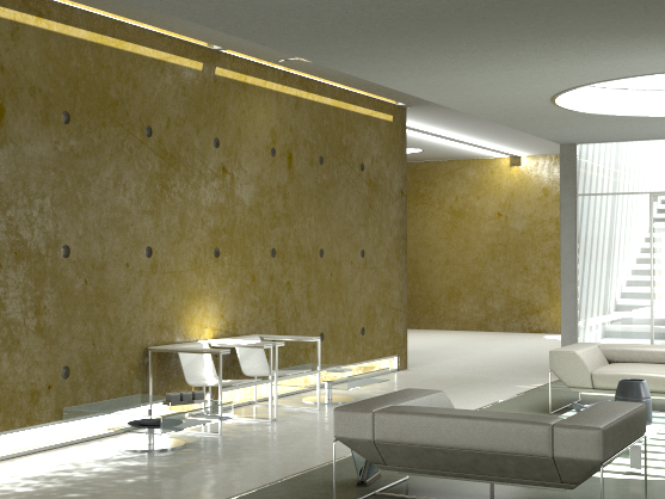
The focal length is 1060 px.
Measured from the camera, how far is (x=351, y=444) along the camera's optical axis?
582 centimetres

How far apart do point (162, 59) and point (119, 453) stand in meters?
3.35

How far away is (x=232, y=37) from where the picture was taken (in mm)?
9098

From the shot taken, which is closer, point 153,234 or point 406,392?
point 406,392

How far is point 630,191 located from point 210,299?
16.8ft

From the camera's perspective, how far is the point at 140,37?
28.4 ft

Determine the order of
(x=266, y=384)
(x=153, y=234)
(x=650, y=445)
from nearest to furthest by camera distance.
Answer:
(x=650, y=445) < (x=153, y=234) < (x=266, y=384)

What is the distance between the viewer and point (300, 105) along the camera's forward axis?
11.0 m

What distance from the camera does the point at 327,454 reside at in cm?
755

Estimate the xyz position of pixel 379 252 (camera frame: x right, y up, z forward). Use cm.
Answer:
(55, -4, 1266)

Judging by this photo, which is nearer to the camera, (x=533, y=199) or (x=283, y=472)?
(x=283, y=472)

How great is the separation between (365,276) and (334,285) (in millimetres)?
787

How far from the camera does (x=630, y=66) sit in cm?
727

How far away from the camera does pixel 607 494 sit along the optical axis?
20.6 feet

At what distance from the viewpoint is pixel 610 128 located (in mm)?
10745

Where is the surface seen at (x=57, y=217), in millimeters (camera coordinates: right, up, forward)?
(-2030, 234, 7775)

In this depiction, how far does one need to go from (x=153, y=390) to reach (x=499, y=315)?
39.9ft

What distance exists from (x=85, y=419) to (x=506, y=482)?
3.64m

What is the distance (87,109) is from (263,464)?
304cm

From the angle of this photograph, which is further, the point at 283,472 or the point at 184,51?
the point at 184,51

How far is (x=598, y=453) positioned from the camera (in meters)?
5.15

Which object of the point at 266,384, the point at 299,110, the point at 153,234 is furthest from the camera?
the point at 299,110

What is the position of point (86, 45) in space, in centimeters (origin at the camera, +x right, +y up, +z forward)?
(-189, 156, 807)
